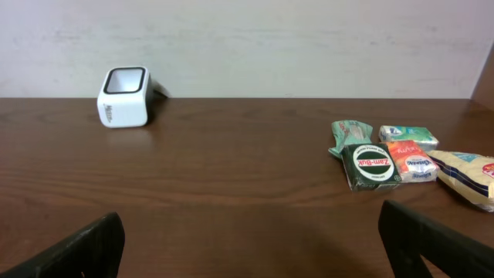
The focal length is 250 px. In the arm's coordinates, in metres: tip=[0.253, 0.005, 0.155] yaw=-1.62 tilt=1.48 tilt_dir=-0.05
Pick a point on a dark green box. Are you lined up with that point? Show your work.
Dark green box: pixel (371, 165)
Where the gripper would land, going straight down: below the image
Gap right in the image ≈ 0.173 m
Gap up in the image ≈ 0.214 m
Image right, in the arm's axes = (cos(yaw), sin(yaw)) = (cos(-1.62), sin(-1.62)) = (-0.049, -0.999)
Image up, in the arm's axes = (-sin(yaw), cos(yaw)) = (0.999, -0.049)
Move = gap right × image right + gap up × image up = 0.173 × (-0.049, -0.999) + 0.214 × (0.999, -0.049) = (0.205, -0.183) m
Goal = tip + move = (0.253, 0.005) + (0.205, -0.183) = (0.458, -0.178) m
Distance to move = √(0.205² + (-0.183)²) = 0.275 m
Lined up (within 0.02 m)? 0.275 ≥ 0.02, so no
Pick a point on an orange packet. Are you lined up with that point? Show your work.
Orange packet: pixel (410, 161)
Where the gripper would land, going straight down: below the image
Gap right in the image ≈ 0.234 m
Gap up in the image ≈ 0.228 m
Image right, in the arm's axes = (cos(yaw), sin(yaw)) = (cos(-1.62), sin(-1.62)) = (-0.049, -0.999)
Image up, in the arm's axes = (-sin(yaw), cos(yaw)) = (0.999, -0.049)
Move = gap right × image right + gap up × image up = 0.234 × (-0.049, -0.999) + 0.228 × (0.999, -0.049) = (0.216, -0.245) m
Goal = tip + move = (0.253, 0.005) + (0.216, -0.245) = (0.469, -0.240) m
Distance to move = √(0.216² + (-0.245)²) = 0.327 m
Lined up (within 0.02 m)? 0.327 ≥ 0.02, so no
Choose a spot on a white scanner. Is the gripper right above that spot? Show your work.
White scanner: pixel (123, 96)
Where the gripper would land, going straight down: below the image
Gap right in the image ≈ -0.224 m
Gap up in the image ≈ 0.370 m
Image right, in the arm's axes = (cos(yaw), sin(yaw)) = (cos(-1.62), sin(-1.62)) = (-0.049, -0.999)
Image up, in the arm's axes = (-sin(yaw), cos(yaw)) = (0.999, -0.049)
Move = gap right × image right + gap up × image up = -0.224 × (-0.049, -0.999) + 0.370 × (0.999, -0.049) = (0.381, 0.206) m
Goal = tip + move = (0.253, 0.005) + (0.381, 0.206) = (0.634, 0.211) m
Distance to move = √(0.381² + 0.206²) = 0.433 m
Lined up (within 0.02 m)? 0.433 ≥ 0.02, so no
